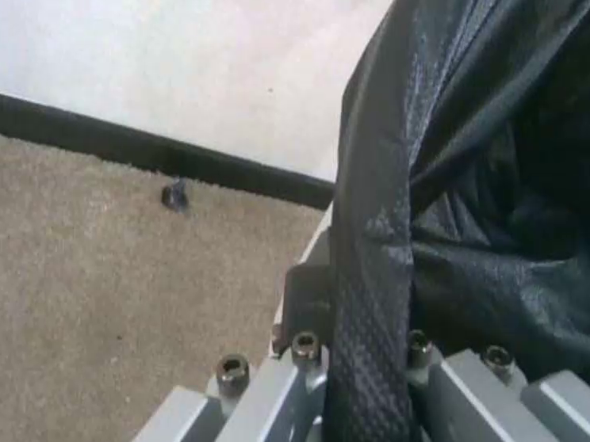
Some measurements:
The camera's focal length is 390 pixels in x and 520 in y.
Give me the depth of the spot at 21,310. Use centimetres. 45.9 cm
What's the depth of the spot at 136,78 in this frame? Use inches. 19.6 in
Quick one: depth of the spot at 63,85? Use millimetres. 498 mm
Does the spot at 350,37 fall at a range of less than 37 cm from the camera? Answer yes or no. no
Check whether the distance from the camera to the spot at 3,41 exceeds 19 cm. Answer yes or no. yes
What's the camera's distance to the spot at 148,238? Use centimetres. 55.8 cm
